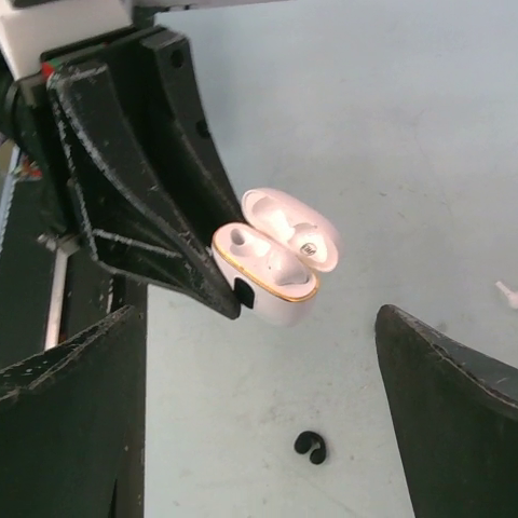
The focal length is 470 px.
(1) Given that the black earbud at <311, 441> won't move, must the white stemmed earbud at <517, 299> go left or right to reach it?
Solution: Left.
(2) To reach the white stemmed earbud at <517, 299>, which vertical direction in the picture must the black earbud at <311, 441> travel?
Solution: Up.
